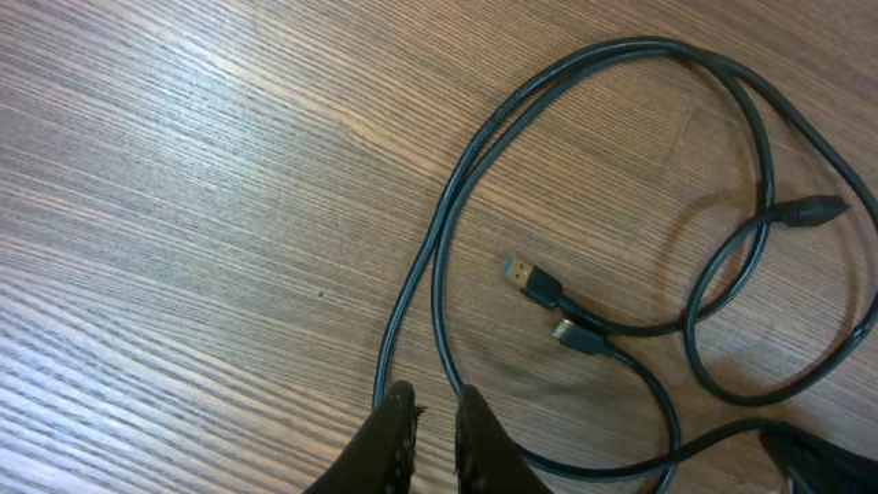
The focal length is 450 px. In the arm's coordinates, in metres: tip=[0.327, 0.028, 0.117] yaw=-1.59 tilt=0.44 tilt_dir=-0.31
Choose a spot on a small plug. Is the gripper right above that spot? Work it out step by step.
Small plug: at (805, 212)
Spot straight below the gripper: (402, 306)
Offset right in the picture ~ 0.218 m
Offset up in the picture ~ 0.050 m
Picture right, in the arm's axes = (cos(yaw), sin(yaw)) = (cos(-1.59), sin(-1.59)) = (-0.019, -1.000)
Picture up, in the arm's axes = (-sin(yaw), cos(yaw)) = (1.000, -0.019)
Move = offset right * picture right + offset up * picture up = 0.218 * (-0.019, -1.000) + 0.050 * (1.000, -0.019) = (0.046, -0.219) m
Target = tip + move = (0.327, 0.028) + (0.046, -0.219) = (0.373, -0.191) m
Distance to move = sqrt(0.046**2 + (-0.219)**2) = 0.224 m
Lined up (within 0.02 m)? 0.224 >= 0.02, so no
